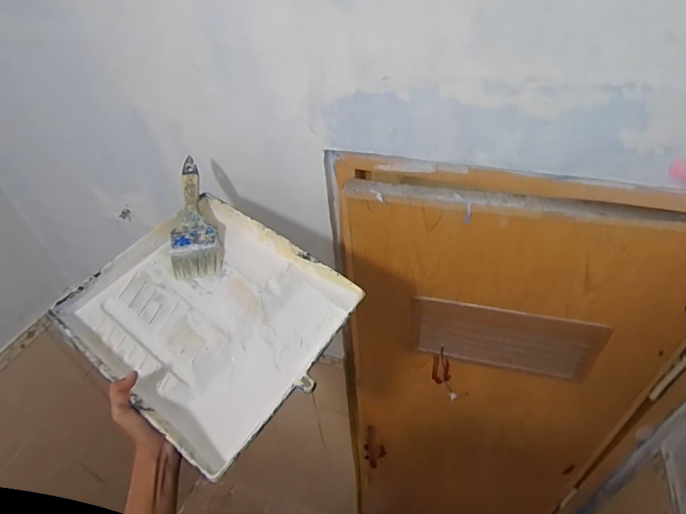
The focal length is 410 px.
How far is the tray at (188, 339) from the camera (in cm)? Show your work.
Edges: (146, 418), (311, 255)
Actual span across the line of sight ≈ 33.9 cm
Span in the image = √((311 - 146)² + (418 - 255)²) = 232 px
Depth = focal length · actual span / span in the image = 410 · 33.9 / 232 = 59.9 cm
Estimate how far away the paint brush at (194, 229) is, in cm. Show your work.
Edges: (188, 155), (200, 277)
Actual span across the line of sight ≈ 19.8 cm
Span in the image = √((200 - 188)² + (277 - 155)²) = 123 px
Depth = focal length · actual span / span in the image = 410 · 19.8 / 123 = 66.0 cm
